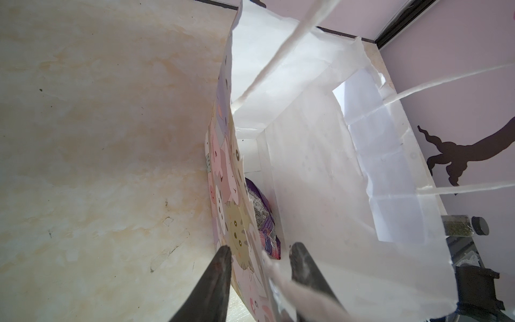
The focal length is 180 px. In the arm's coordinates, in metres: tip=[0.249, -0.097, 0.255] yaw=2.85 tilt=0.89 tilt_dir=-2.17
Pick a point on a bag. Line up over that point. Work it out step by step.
Bag: at (367, 170)
Spot straight below the gripper: (258, 257)
Offset right in the image ~ 0.119 m
Offset up in the image ~ 0.061 m
Image right, in the arm's axes = (cos(yaw), sin(yaw)) = (cos(2.85), sin(2.85)) = (-0.958, 0.287)
Image up, in the arm's axes = (-sin(yaw), cos(yaw)) = (-0.287, -0.958)
Move = offset right * image right + offset up * image up = 0.119 * (-0.958, 0.287) + 0.061 * (-0.287, -0.958) = (-0.132, -0.024) m
Target = tip + move = (0.249, -0.097) + (-0.132, -0.024) = (0.117, -0.121) m
Distance to move = sqrt((-0.132)**2 + (-0.024)**2) = 0.134 m
Lined up to begin with (within 0.02 m)? 0.134 >= 0.02, so no
